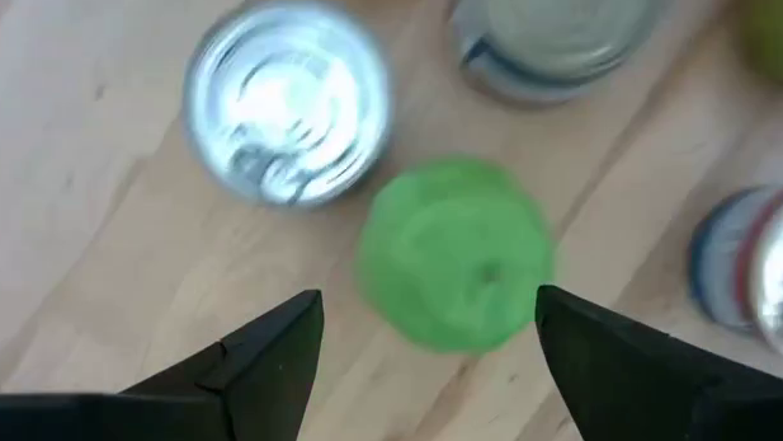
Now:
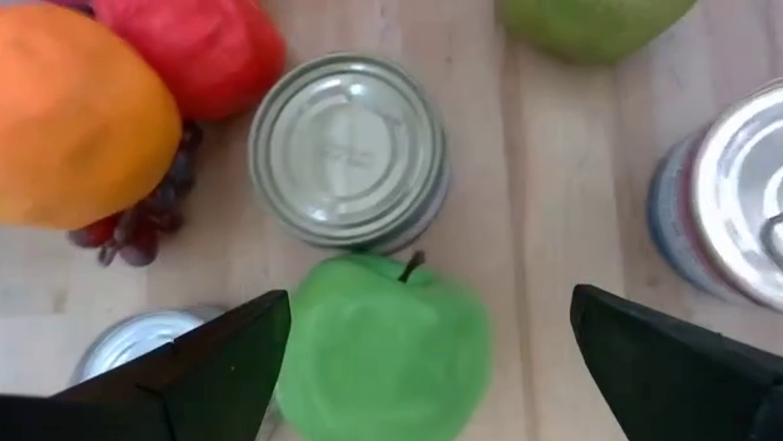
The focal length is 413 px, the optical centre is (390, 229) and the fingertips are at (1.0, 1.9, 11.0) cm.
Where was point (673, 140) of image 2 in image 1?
[765, 183]
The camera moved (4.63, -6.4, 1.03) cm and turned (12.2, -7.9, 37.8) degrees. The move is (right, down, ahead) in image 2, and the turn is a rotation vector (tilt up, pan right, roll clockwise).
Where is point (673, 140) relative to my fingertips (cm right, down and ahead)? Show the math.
In image 1: (765, 183)
Lens distortion: small
Corrected for the turn = (765, 183) rotated by (-12.2, 7.9, -37.8) degrees = (758, 11)
Shift in y = 11 - 140 = -129 px
Pixels from centre = 11 - 229 = -218 px
Depth = (focal length × move down - pixels from centre × move ahead) / shift = (413 × (-6.4) - (-218) × 1.03) / (-129) = (-2643.2 - (-224.54)) / (-129) = -2418.66 / (-129) = 18.7 cm
Right of the camera ≈ 13.0 cm
Down from the camera ≈ -4.1 cm
Offset = (right, down, depth) - fingertips = (13.0, -4.1, 18.7) - (1.0, 1.9, 11.0) = (12.0, -6.0, 7.7) cm
Between the fingers? no
